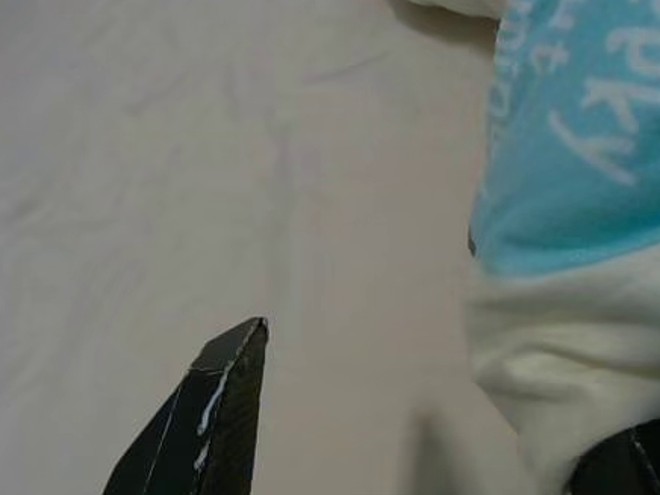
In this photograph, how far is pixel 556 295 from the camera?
0.079 m

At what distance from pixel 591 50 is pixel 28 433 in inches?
11.77

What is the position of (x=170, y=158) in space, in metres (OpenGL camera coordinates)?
(-0.092, 0.052, -0.361)

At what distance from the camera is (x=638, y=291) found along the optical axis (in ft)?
0.233

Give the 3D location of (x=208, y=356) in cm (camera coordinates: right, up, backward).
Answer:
(-1.9, -1.7, -9.7)

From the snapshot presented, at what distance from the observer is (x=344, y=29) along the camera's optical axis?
0.329m

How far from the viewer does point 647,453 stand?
0.239 ft

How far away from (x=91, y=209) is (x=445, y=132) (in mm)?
237

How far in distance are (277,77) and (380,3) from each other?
0.223ft

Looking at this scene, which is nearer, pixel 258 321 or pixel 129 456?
pixel 129 456

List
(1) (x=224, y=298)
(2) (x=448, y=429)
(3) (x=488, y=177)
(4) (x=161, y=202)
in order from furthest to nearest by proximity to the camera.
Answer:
(4) (x=161, y=202), (1) (x=224, y=298), (2) (x=448, y=429), (3) (x=488, y=177)

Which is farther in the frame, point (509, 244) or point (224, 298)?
point (224, 298)

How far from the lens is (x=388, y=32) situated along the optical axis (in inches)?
11.99

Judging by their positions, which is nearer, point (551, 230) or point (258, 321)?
point (551, 230)

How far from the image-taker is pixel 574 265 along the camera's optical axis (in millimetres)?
78

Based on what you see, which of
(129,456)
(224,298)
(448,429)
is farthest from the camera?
(224,298)

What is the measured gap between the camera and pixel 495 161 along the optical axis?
101 mm

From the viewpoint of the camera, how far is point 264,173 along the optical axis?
299mm

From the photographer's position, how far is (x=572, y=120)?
0.269 ft

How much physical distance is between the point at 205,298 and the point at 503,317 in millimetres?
201

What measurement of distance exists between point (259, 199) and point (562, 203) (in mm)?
221

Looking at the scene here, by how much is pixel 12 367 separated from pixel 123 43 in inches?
11.60

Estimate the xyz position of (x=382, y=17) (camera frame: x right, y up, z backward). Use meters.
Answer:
(0.027, 0.118, -0.315)
